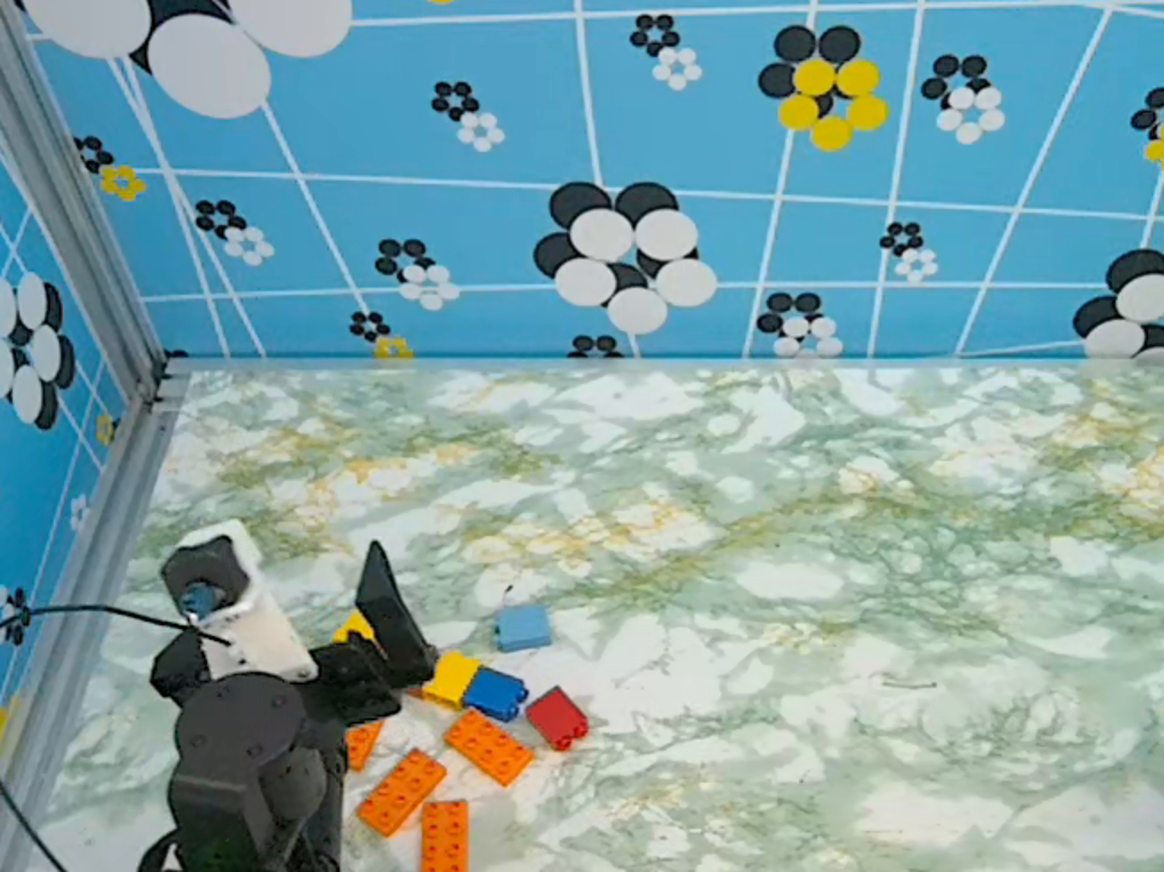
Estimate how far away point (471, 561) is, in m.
1.089
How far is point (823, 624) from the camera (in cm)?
104.9
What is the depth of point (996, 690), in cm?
100.8
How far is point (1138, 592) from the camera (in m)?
1.064
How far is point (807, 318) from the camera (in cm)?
123.2
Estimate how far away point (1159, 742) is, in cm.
97.7
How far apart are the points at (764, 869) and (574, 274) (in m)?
0.557
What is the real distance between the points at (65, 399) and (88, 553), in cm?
13.6
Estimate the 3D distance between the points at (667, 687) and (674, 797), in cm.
9.3
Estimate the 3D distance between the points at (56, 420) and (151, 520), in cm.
12.3
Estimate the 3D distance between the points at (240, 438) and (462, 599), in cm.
28.0
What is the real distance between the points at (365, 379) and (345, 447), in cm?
8.3
